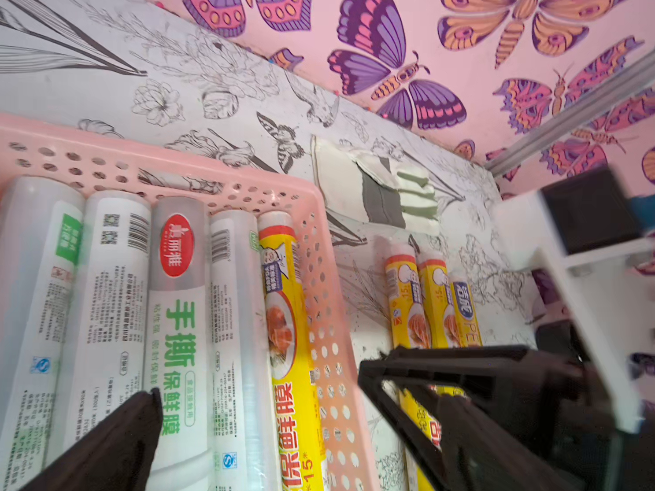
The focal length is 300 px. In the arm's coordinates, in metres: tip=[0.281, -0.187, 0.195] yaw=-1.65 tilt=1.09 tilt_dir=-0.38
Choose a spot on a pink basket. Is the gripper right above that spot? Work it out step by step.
Pink basket: at (1, 147)
Going straight down, the gripper lands at: (200, 422)
Gap right in the image ≈ -0.154 m
Gap up in the image ≈ 0.140 m
Image right, in the arm's axes = (cos(yaw), sin(yaw)) = (cos(-1.65), sin(-1.65)) = (-0.079, -0.997)
Image up, in the arm's axes = (-sin(yaw), cos(yaw)) = (0.997, -0.079)
Move = gap right * image right + gap up * image up = -0.154 * (-0.079, -0.997) + 0.140 * (0.997, -0.079) = (0.152, 0.142) m
Goal = tip + move = (0.281, -0.187) + (0.152, 0.142) = (0.433, -0.045) m
Distance to move = sqrt(0.152^2 + 0.142^2) = 0.208 m
Lined up (within 0.02 m)? 0.208 >= 0.02, so no
